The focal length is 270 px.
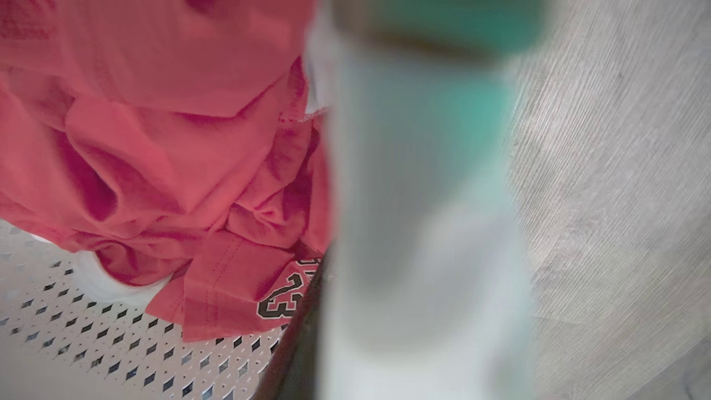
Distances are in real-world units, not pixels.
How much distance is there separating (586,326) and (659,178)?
208mm

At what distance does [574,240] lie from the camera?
0.280m

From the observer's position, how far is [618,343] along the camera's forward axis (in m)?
0.343

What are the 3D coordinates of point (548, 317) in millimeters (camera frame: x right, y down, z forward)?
(242, 150, 334)

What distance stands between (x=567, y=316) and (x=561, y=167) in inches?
8.29

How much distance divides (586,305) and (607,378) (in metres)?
0.172

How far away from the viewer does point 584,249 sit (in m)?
0.283

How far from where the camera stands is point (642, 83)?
0.657 feet

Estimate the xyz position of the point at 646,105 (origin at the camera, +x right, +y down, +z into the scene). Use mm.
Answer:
(234, -74, 208)

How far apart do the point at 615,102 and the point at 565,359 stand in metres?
0.347

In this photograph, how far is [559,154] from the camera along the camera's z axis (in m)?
0.235

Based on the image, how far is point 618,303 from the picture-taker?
312mm

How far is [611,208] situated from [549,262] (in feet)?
0.265

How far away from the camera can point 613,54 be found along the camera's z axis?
0.191 meters

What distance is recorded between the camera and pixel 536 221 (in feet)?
0.892

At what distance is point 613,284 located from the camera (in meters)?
0.301

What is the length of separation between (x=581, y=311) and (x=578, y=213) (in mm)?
149

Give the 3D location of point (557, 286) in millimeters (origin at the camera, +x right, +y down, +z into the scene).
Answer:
(236, 103, 312)
